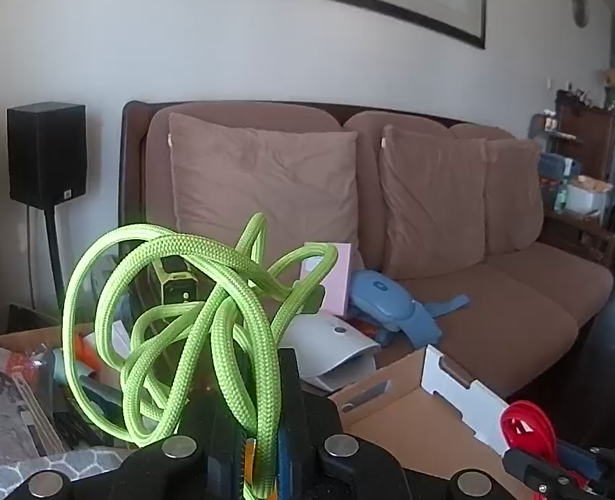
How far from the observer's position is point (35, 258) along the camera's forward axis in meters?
0.989

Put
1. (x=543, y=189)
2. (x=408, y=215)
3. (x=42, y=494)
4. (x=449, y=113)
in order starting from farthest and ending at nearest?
(x=543, y=189) → (x=449, y=113) → (x=408, y=215) → (x=42, y=494)

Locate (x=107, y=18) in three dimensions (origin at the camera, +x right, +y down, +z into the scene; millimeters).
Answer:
(-516, -626, 940)

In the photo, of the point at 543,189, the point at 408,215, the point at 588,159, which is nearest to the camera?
the point at 408,215

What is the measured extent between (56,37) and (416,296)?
124.9 centimetres

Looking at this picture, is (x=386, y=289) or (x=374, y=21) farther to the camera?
(x=374, y=21)

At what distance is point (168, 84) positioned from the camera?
1.110 meters

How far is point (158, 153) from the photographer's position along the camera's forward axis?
3.291 feet

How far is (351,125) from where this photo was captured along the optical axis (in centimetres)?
134.2

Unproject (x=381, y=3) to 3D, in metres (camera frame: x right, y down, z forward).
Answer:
(0.308, -0.937, 1.445)

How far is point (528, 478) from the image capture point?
21.2cm

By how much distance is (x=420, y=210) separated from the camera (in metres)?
1.399

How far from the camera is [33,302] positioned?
1.029 meters

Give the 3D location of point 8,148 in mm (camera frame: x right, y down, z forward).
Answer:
(-679, -239, 797)

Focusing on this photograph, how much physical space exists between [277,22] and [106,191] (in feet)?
2.447

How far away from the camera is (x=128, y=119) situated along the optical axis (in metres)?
1.045

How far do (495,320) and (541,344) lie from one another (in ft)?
0.561

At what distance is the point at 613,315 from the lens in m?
2.288

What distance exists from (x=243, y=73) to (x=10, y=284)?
92.9 centimetres

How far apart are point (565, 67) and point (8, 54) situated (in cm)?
332.9

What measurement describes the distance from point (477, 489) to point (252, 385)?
0.061m

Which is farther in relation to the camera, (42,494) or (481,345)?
(481,345)

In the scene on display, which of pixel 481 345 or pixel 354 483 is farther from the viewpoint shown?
pixel 481 345
